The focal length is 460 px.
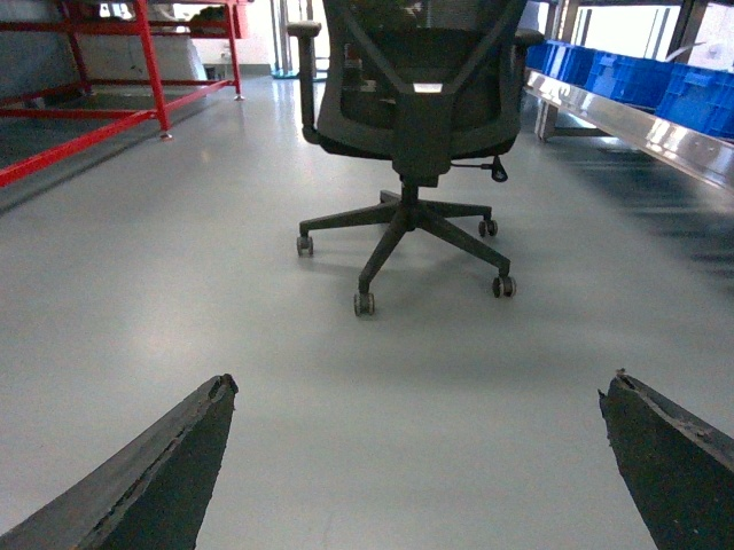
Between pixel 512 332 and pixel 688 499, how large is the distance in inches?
41.60

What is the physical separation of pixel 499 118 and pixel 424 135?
0.20m

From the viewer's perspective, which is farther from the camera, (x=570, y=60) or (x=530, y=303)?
(x=570, y=60)

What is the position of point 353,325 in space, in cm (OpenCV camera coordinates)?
(-5.1, 9.9, 111.0)

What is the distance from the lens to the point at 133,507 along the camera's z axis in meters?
0.07

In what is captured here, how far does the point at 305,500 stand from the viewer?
0.72 meters

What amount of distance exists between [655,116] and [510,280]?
732 mm

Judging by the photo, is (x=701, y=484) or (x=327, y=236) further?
(x=327, y=236)

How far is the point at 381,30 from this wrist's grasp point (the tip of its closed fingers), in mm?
1015

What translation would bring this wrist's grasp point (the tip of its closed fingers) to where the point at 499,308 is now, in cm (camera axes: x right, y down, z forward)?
(31.0, 3.8, 107.8)

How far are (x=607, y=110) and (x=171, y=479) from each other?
1.92 meters

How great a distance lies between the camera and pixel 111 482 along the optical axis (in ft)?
0.23

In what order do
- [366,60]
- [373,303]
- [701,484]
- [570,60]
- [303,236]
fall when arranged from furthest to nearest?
[570,60] → [303,236] → [373,303] → [366,60] → [701,484]

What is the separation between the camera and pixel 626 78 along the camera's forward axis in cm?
159.0

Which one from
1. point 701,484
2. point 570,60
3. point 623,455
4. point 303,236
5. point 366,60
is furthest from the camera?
point 570,60

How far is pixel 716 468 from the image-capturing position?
0.225 feet

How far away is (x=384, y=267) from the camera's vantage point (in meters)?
1.36

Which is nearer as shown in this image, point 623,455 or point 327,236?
point 623,455

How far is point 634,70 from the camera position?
1.57 metres

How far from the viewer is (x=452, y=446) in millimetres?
809

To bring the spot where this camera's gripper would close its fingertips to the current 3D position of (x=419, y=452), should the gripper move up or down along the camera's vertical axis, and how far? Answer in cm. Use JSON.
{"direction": "down", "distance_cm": 26.9}

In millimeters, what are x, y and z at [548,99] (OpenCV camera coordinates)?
(822, -884, 2162)

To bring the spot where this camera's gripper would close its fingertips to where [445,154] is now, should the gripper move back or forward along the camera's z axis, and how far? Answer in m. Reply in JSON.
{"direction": "forward", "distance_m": 0.892}

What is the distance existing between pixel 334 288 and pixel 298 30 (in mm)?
657

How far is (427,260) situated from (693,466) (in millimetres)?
1340

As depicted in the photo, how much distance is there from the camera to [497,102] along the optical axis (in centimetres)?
104.1

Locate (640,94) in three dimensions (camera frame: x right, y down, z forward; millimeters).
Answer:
(932, -672, 1600)
